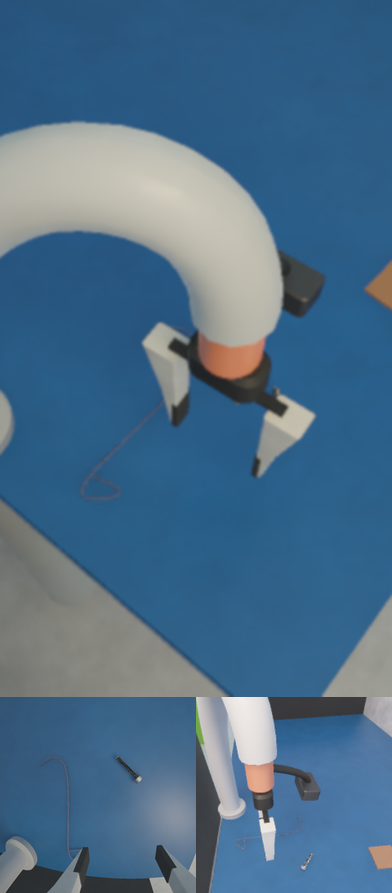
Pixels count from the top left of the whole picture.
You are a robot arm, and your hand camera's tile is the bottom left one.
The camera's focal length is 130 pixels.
### my fingertips and the bolt at (130, 771), less than 30 cm apart?
a) No
b) Yes
b

